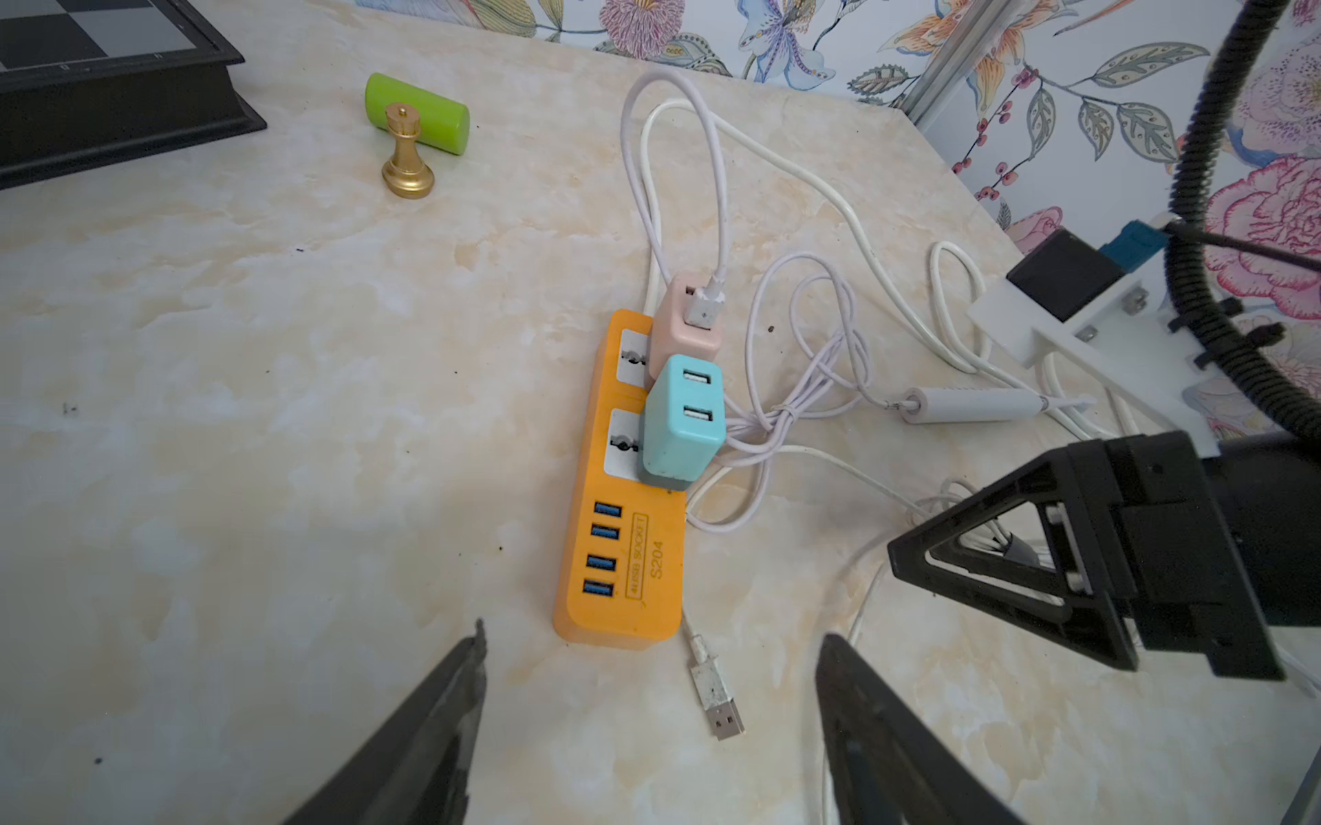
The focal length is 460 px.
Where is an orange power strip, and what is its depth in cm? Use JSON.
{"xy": [621, 571], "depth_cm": 18.9}
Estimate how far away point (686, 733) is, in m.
0.199
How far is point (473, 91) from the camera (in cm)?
36.3
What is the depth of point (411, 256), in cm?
26.9
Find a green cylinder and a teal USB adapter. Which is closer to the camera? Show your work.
Green cylinder: pixel (442, 113), depth: about 29.9 cm
Teal USB adapter: pixel (685, 399), depth: about 18.3 cm
Comparison: 18.3 < 29.9
Answer: teal USB adapter
